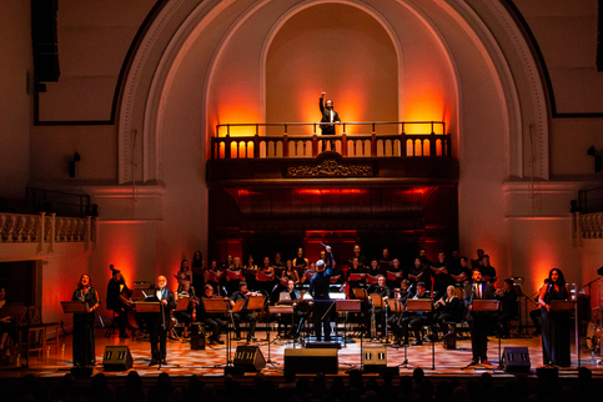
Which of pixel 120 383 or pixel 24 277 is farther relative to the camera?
pixel 24 277

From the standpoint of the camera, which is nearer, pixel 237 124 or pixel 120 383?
pixel 120 383

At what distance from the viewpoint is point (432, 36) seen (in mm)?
18282

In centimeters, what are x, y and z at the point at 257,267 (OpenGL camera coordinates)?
(-111, -170, -1658)

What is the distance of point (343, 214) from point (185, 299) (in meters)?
6.58

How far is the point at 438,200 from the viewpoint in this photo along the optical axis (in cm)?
1760

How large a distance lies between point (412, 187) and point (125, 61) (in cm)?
821

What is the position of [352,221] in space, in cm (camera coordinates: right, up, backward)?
(140, -56, -1779)

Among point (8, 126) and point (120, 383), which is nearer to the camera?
point (120, 383)

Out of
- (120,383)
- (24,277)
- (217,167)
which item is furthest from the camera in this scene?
(217,167)

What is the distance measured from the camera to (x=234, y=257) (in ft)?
56.0

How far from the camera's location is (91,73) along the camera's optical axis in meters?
16.9

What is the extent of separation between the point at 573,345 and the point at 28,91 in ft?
46.8

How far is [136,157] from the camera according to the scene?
16902mm

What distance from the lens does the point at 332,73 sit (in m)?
19.5

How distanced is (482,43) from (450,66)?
1.42 metres

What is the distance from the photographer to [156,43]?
16.9m

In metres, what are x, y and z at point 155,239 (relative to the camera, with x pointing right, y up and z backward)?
(-3.72, -0.97, -16.67)

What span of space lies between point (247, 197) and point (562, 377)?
33.7ft

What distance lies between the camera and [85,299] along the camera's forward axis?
11181 millimetres

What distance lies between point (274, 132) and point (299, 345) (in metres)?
7.75

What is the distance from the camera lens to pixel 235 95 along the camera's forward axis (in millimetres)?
18733

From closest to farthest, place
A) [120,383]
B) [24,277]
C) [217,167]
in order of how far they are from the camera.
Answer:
[120,383] < [24,277] < [217,167]
